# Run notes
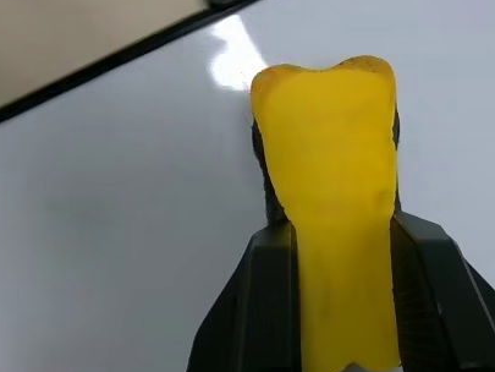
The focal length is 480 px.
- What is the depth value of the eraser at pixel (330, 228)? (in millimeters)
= 98
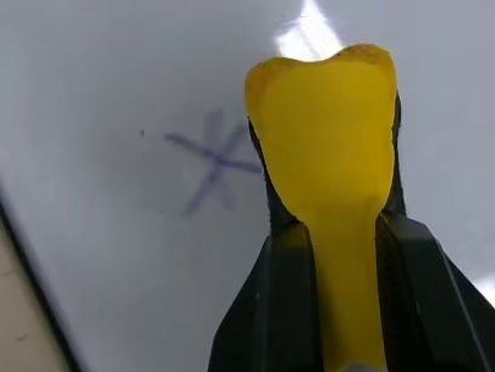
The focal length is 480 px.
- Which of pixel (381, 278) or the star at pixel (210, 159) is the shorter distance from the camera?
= pixel (381, 278)
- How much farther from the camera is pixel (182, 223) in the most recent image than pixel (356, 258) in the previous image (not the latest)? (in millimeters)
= 62
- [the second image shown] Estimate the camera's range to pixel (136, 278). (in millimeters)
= 159
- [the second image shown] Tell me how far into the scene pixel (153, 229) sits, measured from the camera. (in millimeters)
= 160
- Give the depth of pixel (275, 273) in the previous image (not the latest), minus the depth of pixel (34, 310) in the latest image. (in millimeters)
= -81
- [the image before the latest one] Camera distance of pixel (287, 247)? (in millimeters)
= 80
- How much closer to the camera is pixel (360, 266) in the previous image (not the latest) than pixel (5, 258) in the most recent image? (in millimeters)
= 62
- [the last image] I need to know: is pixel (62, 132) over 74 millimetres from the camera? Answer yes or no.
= yes
